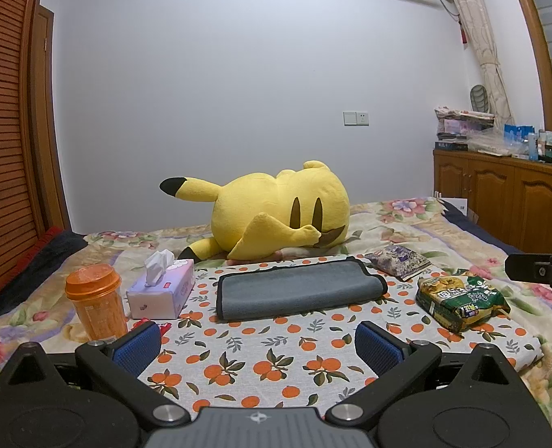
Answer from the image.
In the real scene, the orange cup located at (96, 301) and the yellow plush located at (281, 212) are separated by 53.5 cm, point to point.
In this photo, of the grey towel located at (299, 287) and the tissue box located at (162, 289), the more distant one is the grey towel.
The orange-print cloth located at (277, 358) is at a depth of 37.0 cm.
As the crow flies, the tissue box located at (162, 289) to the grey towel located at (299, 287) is 24.5 cm.
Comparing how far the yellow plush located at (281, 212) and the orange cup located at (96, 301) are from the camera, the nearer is the orange cup.
